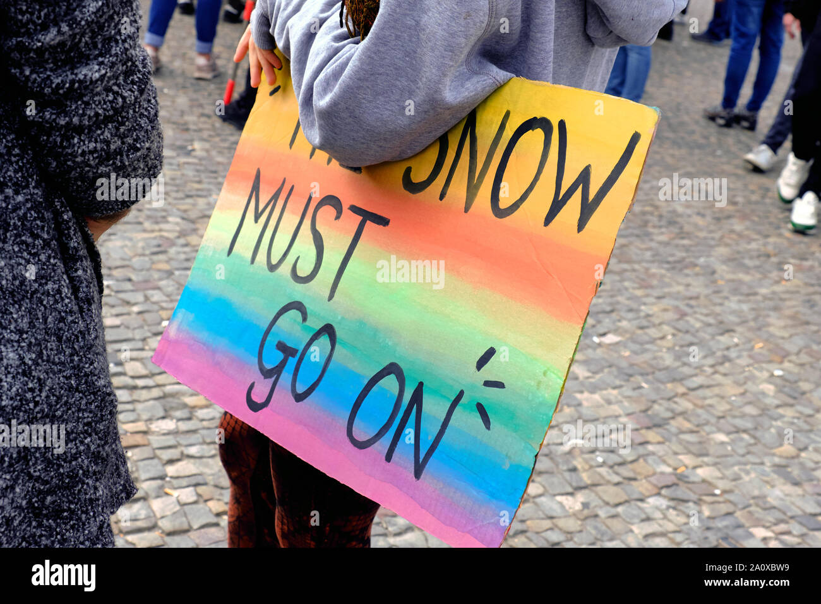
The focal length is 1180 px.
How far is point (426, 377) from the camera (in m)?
1.955
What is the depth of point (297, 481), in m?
2.181
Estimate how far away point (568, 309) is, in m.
1.867
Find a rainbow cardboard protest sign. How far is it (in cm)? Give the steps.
Location: (412, 294)
Edges: (240, 417), (654, 122)
Size in the image = √((654 - 240)² + (417 - 122)²) = 508 px
Real size ≈ 85.0 cm
Depth = focal length × real size / size in the image = 1180 × 85.0 / 508 = 197.4 cm
